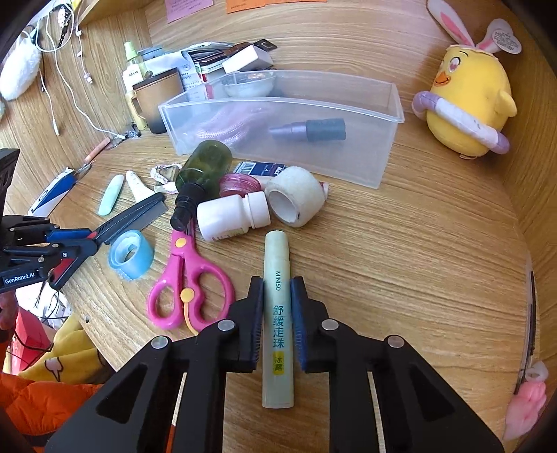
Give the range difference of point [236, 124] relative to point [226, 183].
Close to 28 millimeters.
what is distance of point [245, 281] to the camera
Looks like 137 millimeters.
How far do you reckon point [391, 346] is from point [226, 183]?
Around 151 millimeters, point to point.
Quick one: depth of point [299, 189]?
I'd say 138 millimeters.
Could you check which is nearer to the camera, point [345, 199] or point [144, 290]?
Going with point [144, 290].
